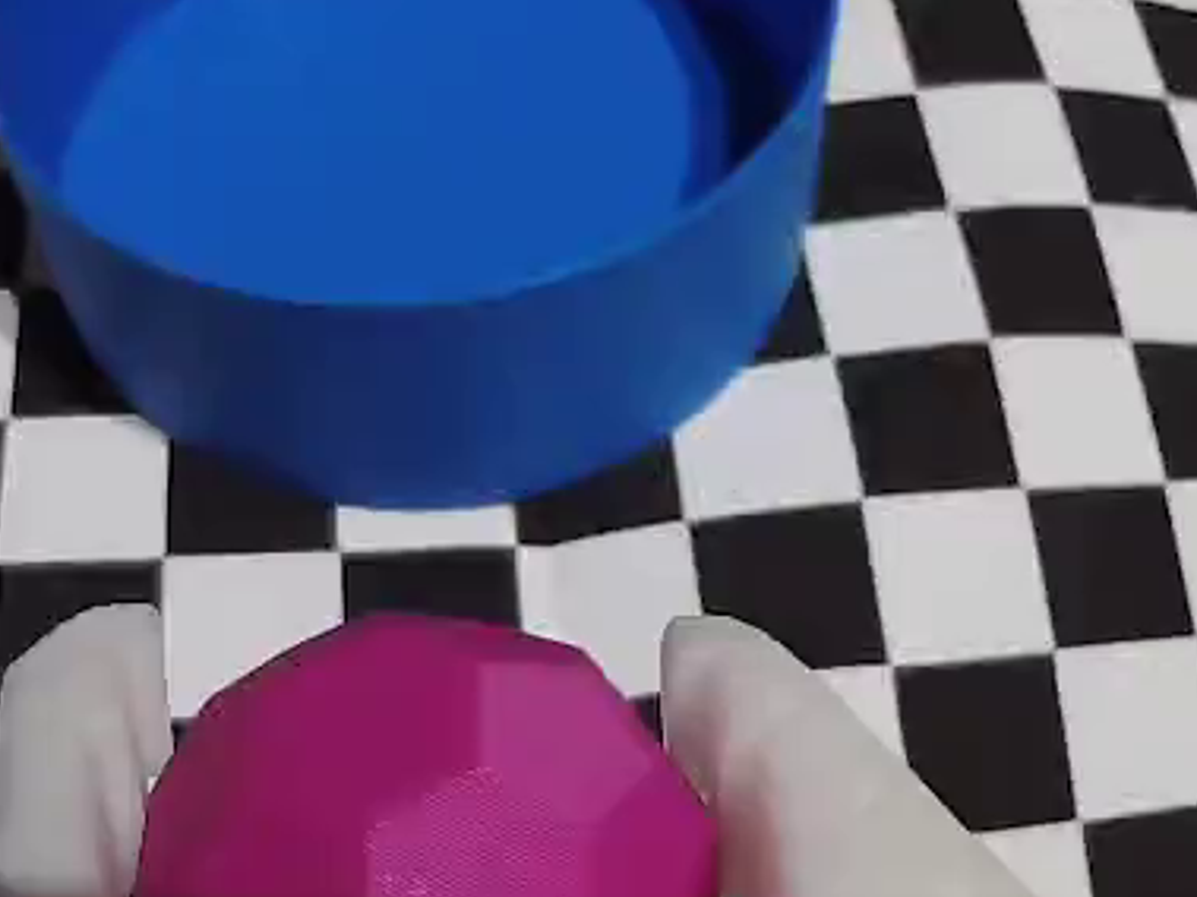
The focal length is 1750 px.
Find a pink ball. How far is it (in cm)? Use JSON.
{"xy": [427, 879], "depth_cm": 8.7}
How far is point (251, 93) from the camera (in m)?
0.23
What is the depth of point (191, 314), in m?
0.17
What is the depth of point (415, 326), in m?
0.17
